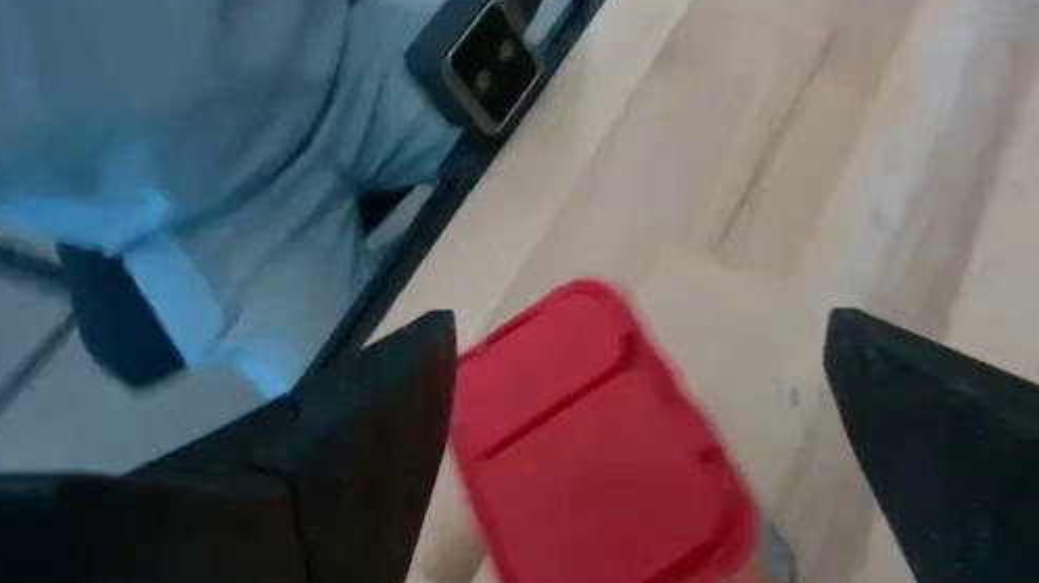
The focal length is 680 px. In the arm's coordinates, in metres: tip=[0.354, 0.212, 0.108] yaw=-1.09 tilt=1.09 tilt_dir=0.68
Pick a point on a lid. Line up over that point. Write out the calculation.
Lid: pixel (605, 487)
Where the gripper would land: (673, 394)
Error right in the image: about -0.014 m
Error up in the image: about -0.015 m
Image right, in the arm's axes = (cos(yaw), sin(yaw)) = (cos(-1.09), sin(-1.09)) = (0.462, -0.887)
Image up, in the arm's axes = (-sin(yaw), cos(yaw)) = (0.887, 0.462)
Move = error right * image right + error up * image up = -0.014 * (0.462, -0.887) + (-0.015) * (0.887, 0.462) = (-0.020, 0.005) m
Target = tip + move = (0.354, 0.212) + (-0.020, 0.005) = (0.334, 0.217) m
Distance to move = sqrt((-0.020)^2 + 0.005^2) = 0.021 m
Lined up before the move (within 0.02 m)? 0.021 >= 0.02, so no
